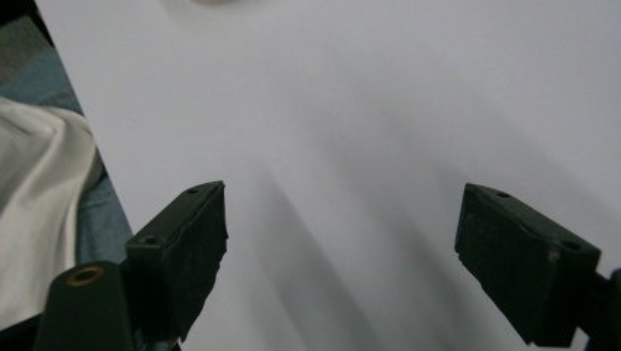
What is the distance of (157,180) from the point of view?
142mm

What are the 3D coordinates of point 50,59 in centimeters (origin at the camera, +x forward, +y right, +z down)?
(34.6, -28.4, -12.7)

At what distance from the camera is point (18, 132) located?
262 millimetres

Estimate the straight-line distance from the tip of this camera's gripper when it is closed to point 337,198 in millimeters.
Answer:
16

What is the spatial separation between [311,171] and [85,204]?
8.52 inches

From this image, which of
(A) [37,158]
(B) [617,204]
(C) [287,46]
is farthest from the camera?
(A) [37,158]

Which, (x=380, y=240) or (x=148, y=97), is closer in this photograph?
(x=380, y=240)

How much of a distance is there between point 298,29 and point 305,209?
9.3 cm

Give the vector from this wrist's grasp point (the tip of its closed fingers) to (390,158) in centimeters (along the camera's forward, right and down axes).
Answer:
(1.8, 2.4, -1.3)

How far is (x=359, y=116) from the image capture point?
0.14 metres

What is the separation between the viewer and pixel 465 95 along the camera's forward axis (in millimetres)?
134

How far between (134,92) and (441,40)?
0.15 m

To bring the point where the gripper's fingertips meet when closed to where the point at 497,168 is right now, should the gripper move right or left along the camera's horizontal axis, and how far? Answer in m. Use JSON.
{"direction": "right", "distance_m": 0.053}

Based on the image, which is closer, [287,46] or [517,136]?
[517,136]

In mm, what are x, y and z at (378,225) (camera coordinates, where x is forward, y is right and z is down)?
(122, 26, 19)

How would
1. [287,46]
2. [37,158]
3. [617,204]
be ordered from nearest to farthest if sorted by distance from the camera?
1. [617,204]
2. [287,46]
3. [37,158]

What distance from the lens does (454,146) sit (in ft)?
0.42

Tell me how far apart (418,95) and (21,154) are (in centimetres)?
30.0

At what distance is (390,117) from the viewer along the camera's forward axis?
0.14m

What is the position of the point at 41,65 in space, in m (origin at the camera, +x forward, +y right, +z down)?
(0.342, -0.290, -0.120)

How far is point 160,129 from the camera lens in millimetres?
154

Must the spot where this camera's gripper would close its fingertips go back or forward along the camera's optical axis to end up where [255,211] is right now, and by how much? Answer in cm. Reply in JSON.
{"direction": "forward", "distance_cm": 1.8}

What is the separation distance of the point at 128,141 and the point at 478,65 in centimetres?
16.6

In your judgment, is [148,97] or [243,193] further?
[148,97]

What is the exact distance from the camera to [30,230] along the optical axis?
0.23m

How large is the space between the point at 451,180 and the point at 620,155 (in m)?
0.06

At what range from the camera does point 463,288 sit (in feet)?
0.33
